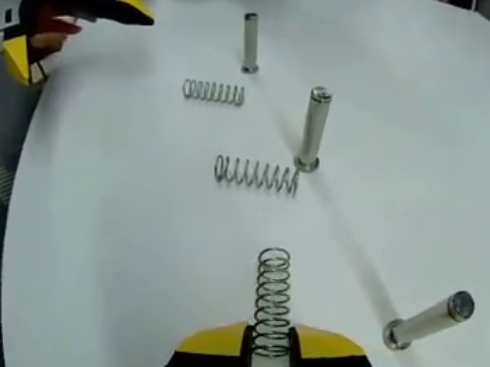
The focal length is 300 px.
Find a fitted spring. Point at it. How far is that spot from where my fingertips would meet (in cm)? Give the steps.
Where the fingertips would meet: pixel (273, 332), depth: about 12.5 cm
Fitted spring: pixel (282, 179), depth: about 18.4 cm
Ahead = object depth - fingertip depth = 18.4 - 12.5 = 5.9 cm
Right of the fingertips: about 0.7 cm
Down from the fingertips: about -7.3 cm
Total distance = sqrt(ahead^2 + right^2 + down^2) = sqrt(5.9^2 + 0.7^2 + (-7.3)^2) = 9.4 cm
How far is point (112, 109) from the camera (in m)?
0.227
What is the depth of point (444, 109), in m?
0.256
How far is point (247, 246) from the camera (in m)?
0.160
